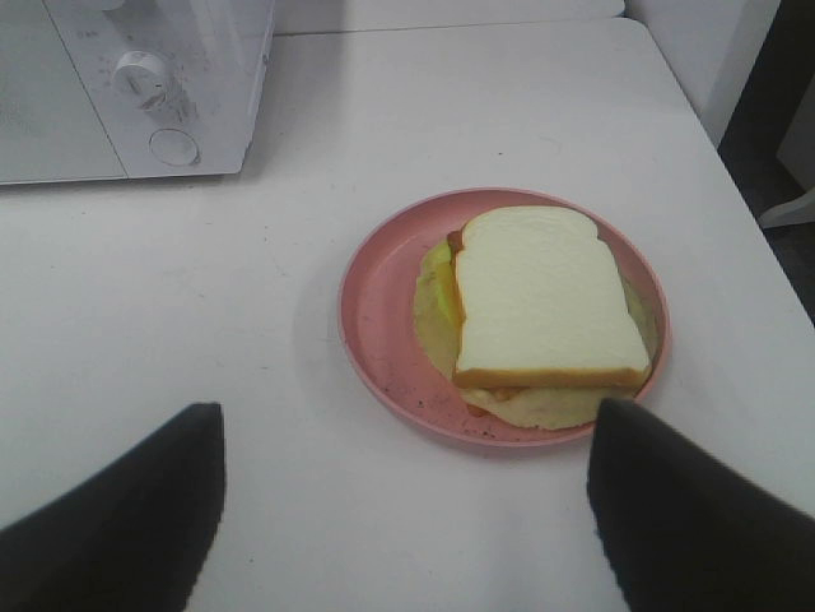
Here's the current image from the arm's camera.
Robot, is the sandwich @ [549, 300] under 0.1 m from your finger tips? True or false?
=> False.
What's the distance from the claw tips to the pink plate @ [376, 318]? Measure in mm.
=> I'd put it at 318 mm.
